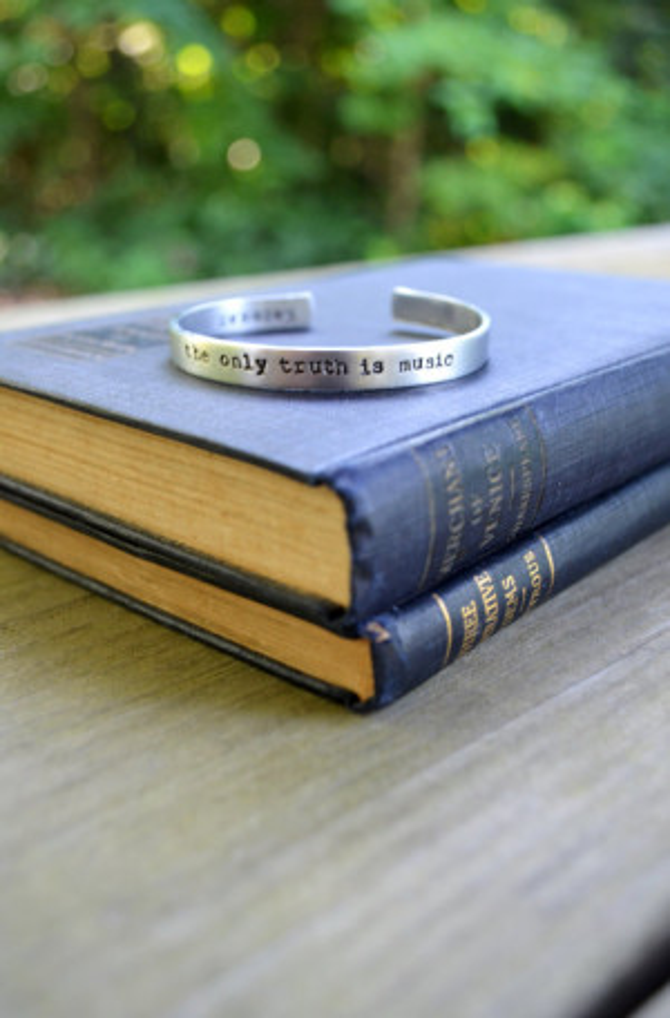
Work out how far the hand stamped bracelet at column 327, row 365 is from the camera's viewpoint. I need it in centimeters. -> Close to 29.8 centimeters.
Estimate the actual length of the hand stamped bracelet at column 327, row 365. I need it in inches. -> It measures roughly 2.4 inches.
